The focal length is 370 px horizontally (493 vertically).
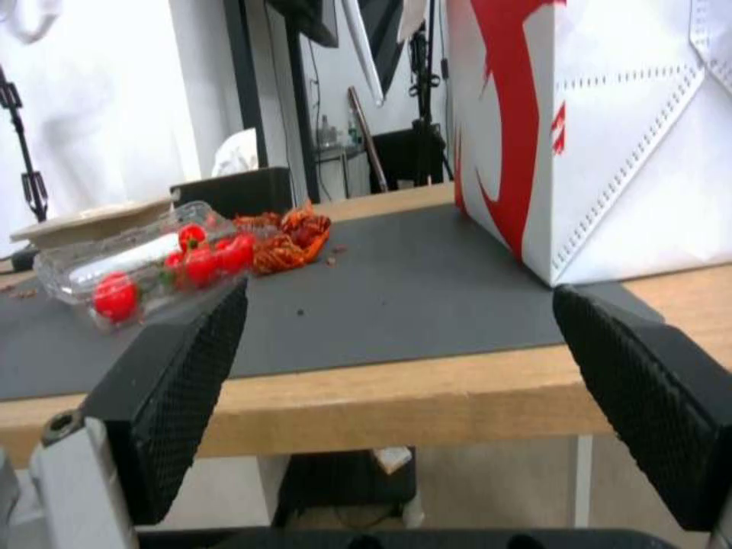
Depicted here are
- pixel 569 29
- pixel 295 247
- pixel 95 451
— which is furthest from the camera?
pixel 295 247

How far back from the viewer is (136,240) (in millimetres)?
488

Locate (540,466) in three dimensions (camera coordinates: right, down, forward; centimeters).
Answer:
(57.8, 48.3, 122.0)

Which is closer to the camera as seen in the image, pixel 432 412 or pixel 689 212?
pixel 432 412

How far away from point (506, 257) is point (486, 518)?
0.98 meters

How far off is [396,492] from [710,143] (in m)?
1.07

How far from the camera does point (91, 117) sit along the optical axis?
2.870ft

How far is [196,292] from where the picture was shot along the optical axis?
1.248 ft

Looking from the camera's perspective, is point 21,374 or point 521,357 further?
point 21,374

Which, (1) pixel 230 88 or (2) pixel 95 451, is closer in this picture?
(2) pixel 95 451

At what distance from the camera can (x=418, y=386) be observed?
18.1cm

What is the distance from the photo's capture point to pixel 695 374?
76 millimetres

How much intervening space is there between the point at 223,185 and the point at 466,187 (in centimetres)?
54.0

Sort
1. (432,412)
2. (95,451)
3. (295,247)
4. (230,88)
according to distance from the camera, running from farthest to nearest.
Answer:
(230,88) → (295,247) → (432,412) → (95,451)

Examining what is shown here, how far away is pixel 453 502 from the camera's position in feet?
3.78

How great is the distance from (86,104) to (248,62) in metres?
0.39

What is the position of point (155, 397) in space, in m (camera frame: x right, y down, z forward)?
(-0.044, 0.019, 0.075)

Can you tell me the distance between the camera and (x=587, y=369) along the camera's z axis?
0.345 feet

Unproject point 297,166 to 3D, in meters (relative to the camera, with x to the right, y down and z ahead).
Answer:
(-0.266, -0.304, 1.389)

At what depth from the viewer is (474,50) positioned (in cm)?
31.7

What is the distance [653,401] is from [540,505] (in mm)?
1226

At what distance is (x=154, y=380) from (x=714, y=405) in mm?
112

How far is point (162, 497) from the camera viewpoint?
0.248 feet
